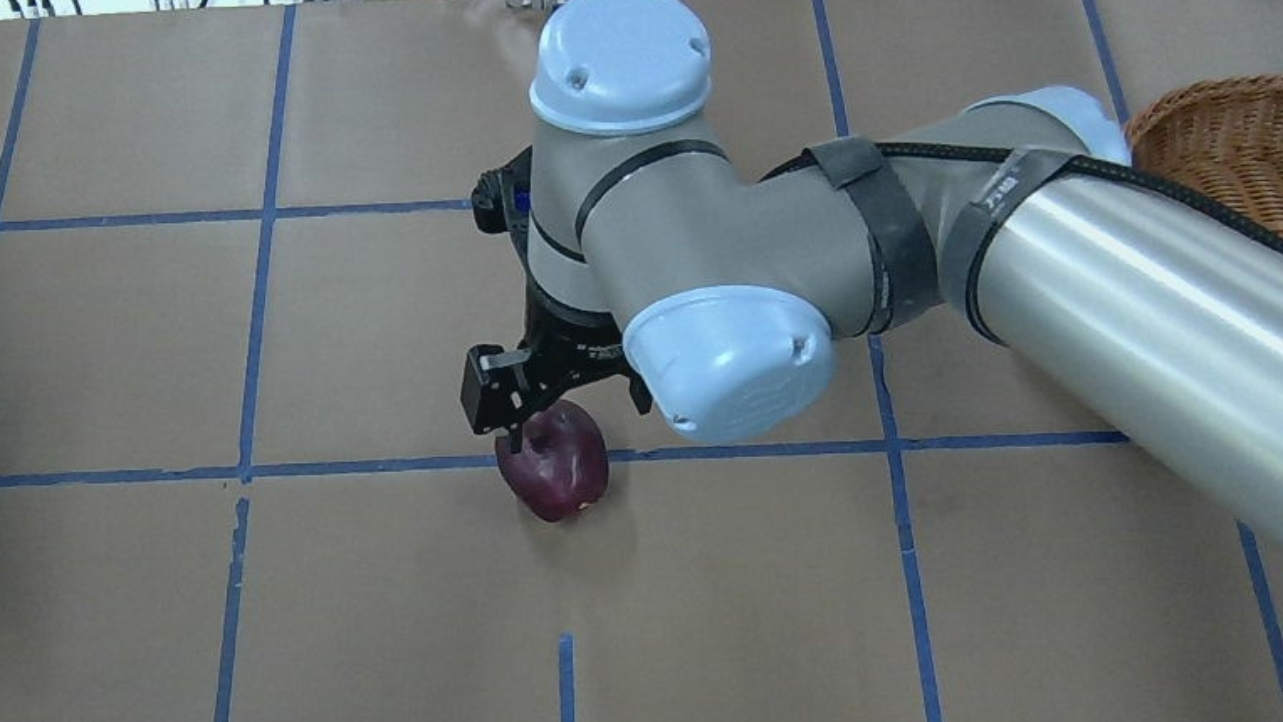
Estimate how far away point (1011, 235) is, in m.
0.442
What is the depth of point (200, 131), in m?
1.037
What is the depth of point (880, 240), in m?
0.472
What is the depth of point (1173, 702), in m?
0.785
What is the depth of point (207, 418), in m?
0.913
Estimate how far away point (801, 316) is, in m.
0.460
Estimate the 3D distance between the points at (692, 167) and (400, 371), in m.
0.469
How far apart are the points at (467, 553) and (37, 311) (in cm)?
42.2
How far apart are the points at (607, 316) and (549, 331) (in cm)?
3.4
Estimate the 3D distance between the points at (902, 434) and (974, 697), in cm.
20.0
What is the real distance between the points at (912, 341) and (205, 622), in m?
0.573
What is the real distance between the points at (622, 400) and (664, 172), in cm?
42.1
